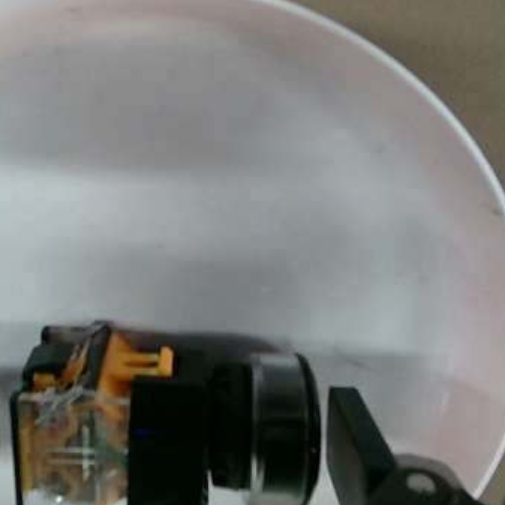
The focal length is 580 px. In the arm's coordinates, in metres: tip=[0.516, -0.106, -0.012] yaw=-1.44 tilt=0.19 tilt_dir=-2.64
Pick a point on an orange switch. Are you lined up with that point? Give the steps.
Orange switch: at (120, 436)
Where the gripper would land: (167, 402)
Offset right in the image: about -0.011 m
Offset up in the image: about 0.019 m (measured in the arm's xy plane; from this camera angle, the point appears below the landing spot)
Image right, in the arm's axes = (cos(yaw), sin(yaw)) = (cos(-1.44), sin(-1.44)) = (0.130, -0.991)
Image up, in the arm's axes = (-sin(yaw), cos(yaw)) = (0.991, 0.130)
Move = offset right * image right + offset up * image up = -0.011 * (0.130, -0.991) + 0.019 * (0.991, 0.130) = (0.017, 0.013) m
Goal = tip + move = (0.516, -0.106) + (0.017, 0.013) = (0.533, -0.093) m
Length of the move = sqrt(0.017^2 + 0.013^2) = 0.021 m
Lined up (within 0.02 m)? 0.021 >= 0.02, so no
